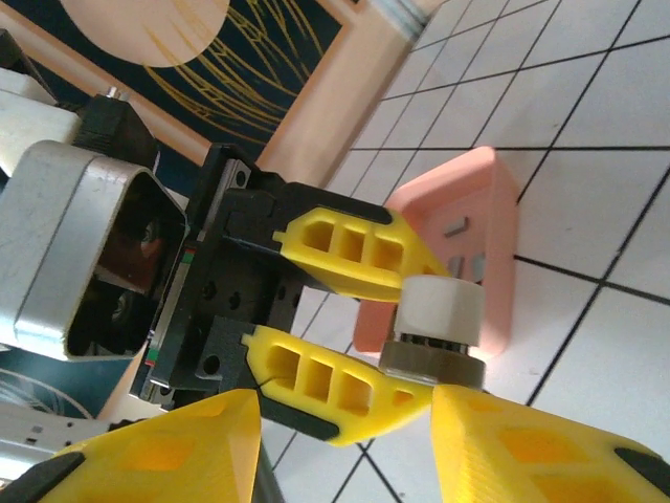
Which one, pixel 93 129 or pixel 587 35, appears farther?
pixel 587 35

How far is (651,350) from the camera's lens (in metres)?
0.22

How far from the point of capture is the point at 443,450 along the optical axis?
0.274 ft

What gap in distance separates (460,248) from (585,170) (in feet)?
0.38

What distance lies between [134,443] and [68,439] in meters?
0.41

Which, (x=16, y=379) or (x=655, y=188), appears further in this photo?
(x=16, y=379)

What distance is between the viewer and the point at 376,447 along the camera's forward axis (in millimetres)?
338

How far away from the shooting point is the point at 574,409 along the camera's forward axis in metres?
0.24

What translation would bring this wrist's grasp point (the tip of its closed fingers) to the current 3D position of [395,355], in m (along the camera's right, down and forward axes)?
(0.013, -0.009, 0.012)

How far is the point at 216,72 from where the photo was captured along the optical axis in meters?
0.68

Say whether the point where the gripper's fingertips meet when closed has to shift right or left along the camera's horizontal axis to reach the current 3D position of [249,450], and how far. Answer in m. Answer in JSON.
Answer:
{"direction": "left", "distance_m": 0.020}

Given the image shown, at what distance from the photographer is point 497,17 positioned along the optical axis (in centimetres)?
53.3

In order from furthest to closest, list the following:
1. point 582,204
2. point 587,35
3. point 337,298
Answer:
point 337,298, point 587,35, point 582,204

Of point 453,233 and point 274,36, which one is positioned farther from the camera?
point 274,36

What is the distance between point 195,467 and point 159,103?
707 mm

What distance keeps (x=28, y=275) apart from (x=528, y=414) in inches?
3.79

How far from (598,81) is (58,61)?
0.69 m

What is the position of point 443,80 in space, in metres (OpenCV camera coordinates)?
(0.150, -0.242, 0.567)

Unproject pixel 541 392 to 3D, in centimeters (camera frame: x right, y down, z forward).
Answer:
(12.9, 8.5, 25.5)

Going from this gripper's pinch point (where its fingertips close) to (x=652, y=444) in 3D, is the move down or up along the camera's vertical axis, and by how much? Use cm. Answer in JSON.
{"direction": "down", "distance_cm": 5.8}

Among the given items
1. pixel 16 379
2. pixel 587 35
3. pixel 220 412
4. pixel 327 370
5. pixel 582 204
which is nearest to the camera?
pixel 220 412

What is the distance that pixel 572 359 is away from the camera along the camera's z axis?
0.25 metres

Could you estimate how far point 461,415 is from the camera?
0.241 ft

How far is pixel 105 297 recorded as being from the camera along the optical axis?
94mm

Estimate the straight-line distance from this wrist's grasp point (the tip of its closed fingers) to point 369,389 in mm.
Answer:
39

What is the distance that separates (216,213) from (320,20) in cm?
69.4

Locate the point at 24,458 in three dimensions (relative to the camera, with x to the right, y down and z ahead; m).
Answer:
(-0.274, 0.179, 0.363)
